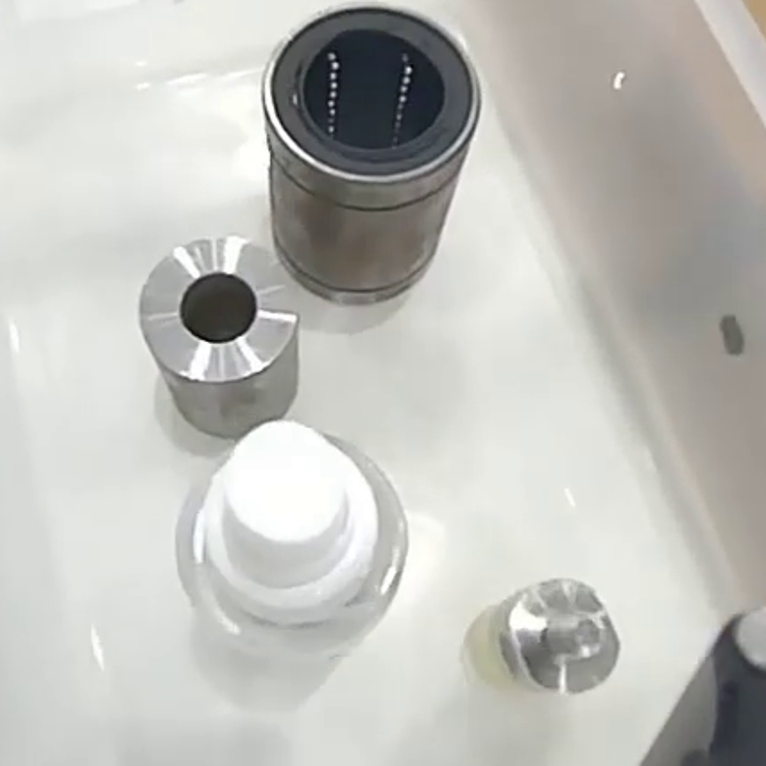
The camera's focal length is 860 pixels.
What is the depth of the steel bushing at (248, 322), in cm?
20.2
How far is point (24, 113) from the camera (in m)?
0.276
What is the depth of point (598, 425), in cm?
25.1
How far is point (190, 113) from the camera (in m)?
0.278
